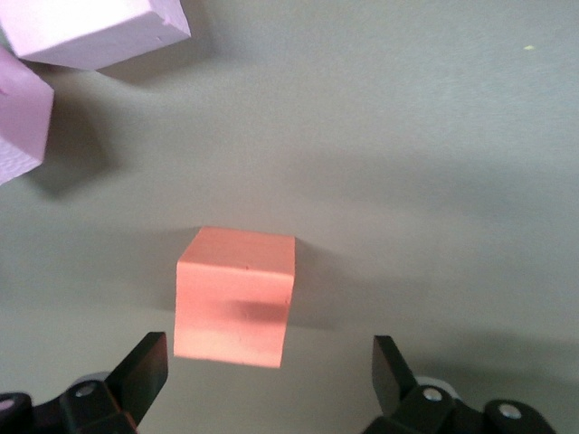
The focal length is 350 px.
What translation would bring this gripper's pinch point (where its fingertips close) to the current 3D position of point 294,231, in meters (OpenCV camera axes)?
(0.012, -0.055, 0.073)

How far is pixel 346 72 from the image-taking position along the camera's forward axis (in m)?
0.206

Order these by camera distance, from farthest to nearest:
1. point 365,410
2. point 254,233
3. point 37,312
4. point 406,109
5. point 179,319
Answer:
point 365,410 > point 37,312 > point 254,233 > point 406,109 > point 179,319

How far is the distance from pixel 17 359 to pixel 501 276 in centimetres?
36.9

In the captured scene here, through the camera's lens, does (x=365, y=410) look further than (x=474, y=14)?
Yes

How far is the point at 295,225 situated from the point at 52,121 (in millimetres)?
165

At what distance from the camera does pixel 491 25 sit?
7.79 inches

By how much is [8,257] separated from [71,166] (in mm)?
85

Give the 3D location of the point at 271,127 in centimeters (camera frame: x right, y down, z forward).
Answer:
(-1.3, -5.8, 21.5)

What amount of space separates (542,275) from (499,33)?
16.5 cm

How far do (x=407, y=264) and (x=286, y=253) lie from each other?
92mm

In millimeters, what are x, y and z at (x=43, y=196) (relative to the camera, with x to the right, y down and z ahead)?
(-164, -16, 229)

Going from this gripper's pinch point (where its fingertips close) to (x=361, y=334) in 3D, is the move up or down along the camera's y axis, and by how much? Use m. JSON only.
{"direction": "down", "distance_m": 0.023}

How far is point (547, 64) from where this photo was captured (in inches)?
8.05

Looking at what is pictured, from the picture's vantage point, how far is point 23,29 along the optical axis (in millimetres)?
147

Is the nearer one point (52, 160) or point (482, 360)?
point (52, 160)

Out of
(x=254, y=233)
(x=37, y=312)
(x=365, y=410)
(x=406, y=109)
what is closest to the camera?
(x=406, y=109)

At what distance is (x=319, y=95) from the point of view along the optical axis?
21.0 centimetres

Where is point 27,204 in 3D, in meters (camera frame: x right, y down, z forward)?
(-0.176, -0.011, 0.231)

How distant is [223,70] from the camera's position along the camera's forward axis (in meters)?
0.205

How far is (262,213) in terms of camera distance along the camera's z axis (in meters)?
0.233

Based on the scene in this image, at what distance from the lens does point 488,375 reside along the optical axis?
275 millimetres

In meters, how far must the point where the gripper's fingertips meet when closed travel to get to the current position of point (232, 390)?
0.142

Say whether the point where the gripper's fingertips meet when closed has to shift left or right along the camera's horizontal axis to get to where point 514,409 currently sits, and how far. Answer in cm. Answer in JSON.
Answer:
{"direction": "right", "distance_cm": 7.1}

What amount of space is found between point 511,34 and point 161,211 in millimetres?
238

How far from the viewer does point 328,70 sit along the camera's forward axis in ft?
0.673

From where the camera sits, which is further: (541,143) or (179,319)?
(541,143)
